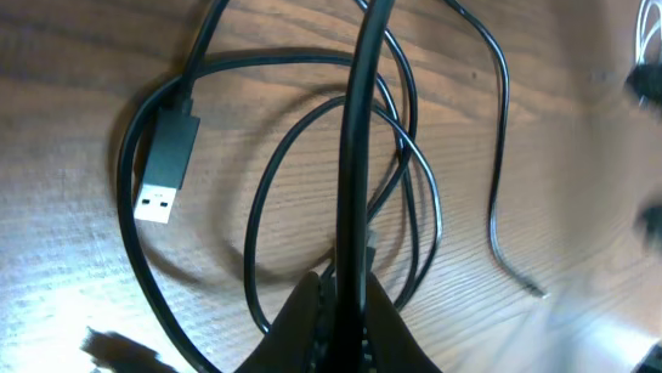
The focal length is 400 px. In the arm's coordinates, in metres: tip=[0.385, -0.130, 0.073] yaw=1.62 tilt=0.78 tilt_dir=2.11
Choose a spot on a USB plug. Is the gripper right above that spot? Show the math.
USB plug: pixel (167, 173)
Where the gripper would land: (203, 220)
Offset right in the picture: about -0.015 m
Offset up in the picture: about 0.022 m
Picture right, in the arm's axes = (cos(yaw), sin(yaw)) = (cos(1.62), sin(1.62)) = (-0.049, 0.999)
Picture up, in the arm's axes = (-sin(yaw), cos(yaw)) = (-0.999, -0.049)
Move = offset right * picture right + offset up * picture up = -0.015 * (-0.049, 0.999) + 0.022 * (-0.999, -0.049) = (-0.021, -0.016) m
Goal = tip + move = (0.385, -0.130) + (-0.021, -0.016) = (0.364, -0.146) m
Length of the move = sqrt((-0.021)^2 + (-0.016)^2) = 0.026 m
Lined up (within 0.02 m)? 0.026 >= 0.02, so no
